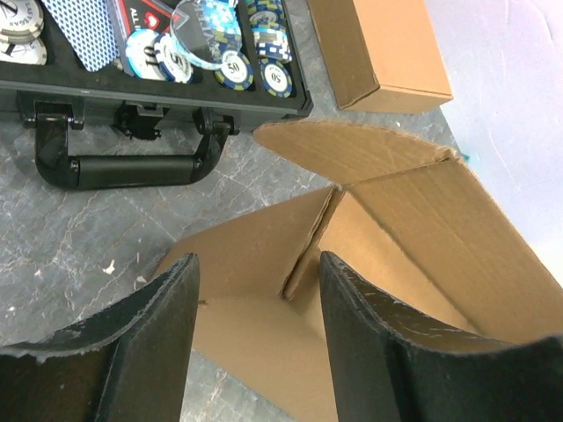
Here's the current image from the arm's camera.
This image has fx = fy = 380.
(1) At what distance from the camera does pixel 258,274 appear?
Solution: 16.9 centimeters
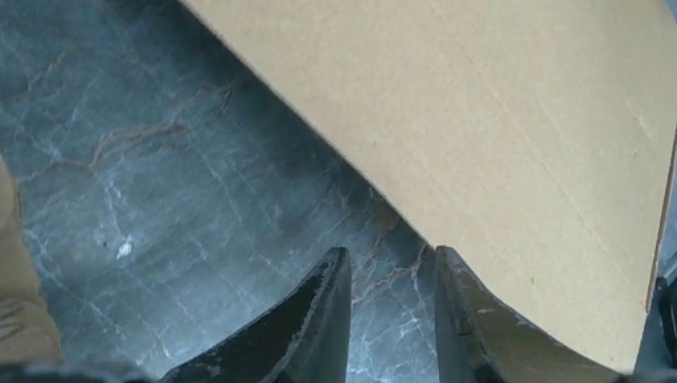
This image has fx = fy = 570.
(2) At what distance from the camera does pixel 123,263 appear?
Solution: 17.0 centimeters
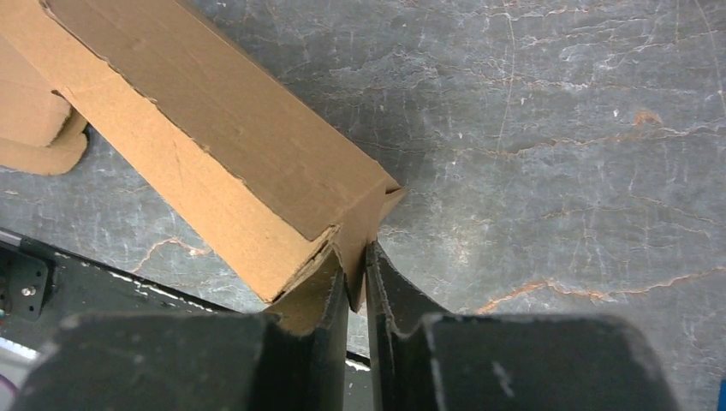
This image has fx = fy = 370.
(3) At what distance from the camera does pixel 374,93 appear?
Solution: 33.1 centimeters
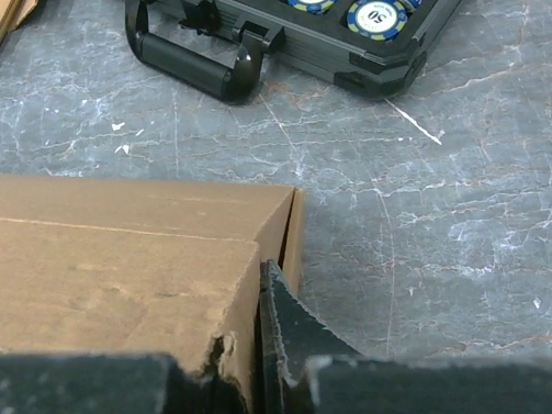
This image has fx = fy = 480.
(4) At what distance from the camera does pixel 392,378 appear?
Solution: 3.3 centimeters
